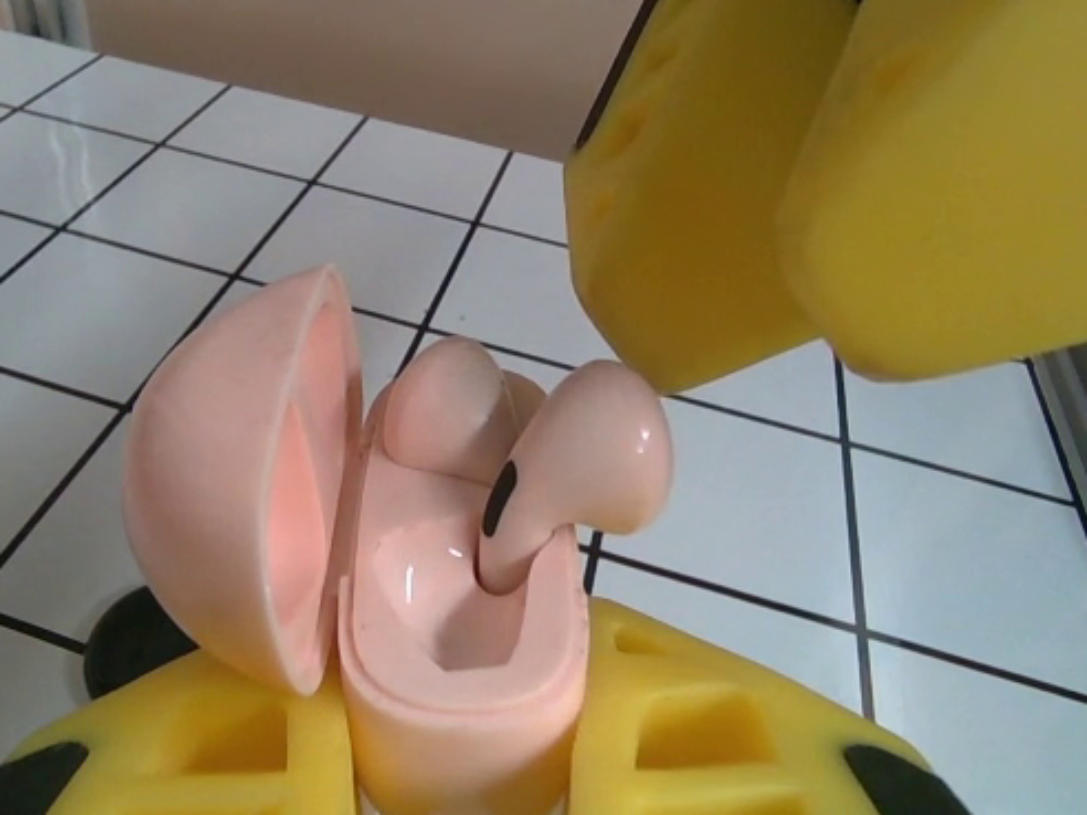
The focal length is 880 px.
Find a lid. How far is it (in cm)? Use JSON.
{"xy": [246, 429], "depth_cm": 6.6}
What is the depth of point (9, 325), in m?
0.398
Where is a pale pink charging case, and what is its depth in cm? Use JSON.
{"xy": [286, 537], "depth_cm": 6.9}
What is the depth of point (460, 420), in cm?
8.4
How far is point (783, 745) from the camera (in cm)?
6.2
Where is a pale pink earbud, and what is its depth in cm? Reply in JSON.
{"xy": [588, 462], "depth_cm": 7.4}
